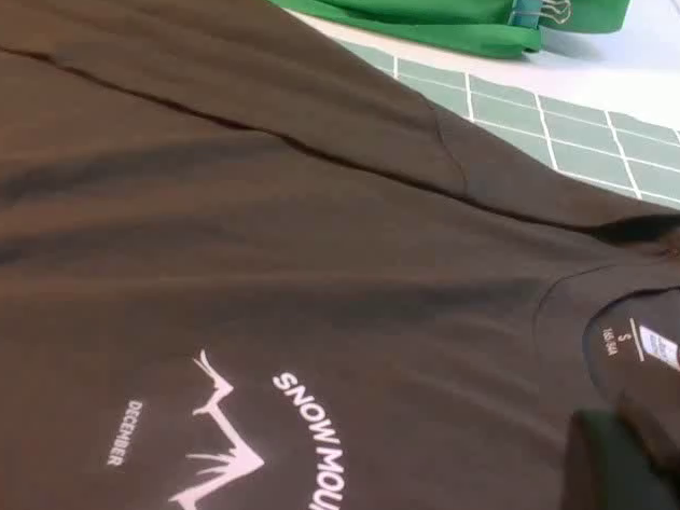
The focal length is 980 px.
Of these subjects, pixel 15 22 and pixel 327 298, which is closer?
pixel 327 298

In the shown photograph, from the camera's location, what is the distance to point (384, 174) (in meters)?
0.51

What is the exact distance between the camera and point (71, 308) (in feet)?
1.21

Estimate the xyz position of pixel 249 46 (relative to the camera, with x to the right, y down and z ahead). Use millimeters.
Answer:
(-54, -124, 580)

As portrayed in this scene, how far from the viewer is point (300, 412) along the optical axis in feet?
1.17

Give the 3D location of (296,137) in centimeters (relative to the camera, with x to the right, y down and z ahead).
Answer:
(-2.3, -6.2, 51.4)

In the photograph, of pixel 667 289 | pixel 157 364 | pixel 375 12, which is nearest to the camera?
pixel 157 364

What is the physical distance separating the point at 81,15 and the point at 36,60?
2.41 inches

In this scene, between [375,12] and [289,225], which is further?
[375,12]

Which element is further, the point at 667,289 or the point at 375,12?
the point at 375,12

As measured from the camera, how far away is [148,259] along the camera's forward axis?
1.323 feet

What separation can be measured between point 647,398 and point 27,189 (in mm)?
276

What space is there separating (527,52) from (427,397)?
1.309ft

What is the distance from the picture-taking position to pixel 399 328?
16.05 inches

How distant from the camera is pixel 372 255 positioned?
0.45m

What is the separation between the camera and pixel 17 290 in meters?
0.37

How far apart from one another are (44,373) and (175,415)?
47 mm

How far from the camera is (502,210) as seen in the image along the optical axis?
1.657 ft

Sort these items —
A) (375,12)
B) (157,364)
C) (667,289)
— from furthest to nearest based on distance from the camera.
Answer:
(375,12) → (667,289) → (157,364)

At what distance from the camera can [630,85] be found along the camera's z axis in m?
0.71

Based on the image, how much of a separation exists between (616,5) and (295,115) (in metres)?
0.31

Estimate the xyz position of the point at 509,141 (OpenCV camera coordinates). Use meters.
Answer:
(0.101, -0.068, 0.583)

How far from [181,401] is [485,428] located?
11.5cm
